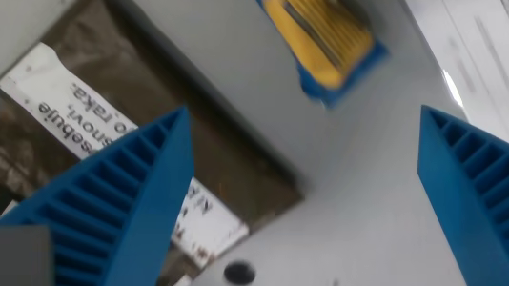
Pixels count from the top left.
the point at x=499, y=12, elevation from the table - 0.0cm
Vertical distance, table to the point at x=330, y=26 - 2.9cm
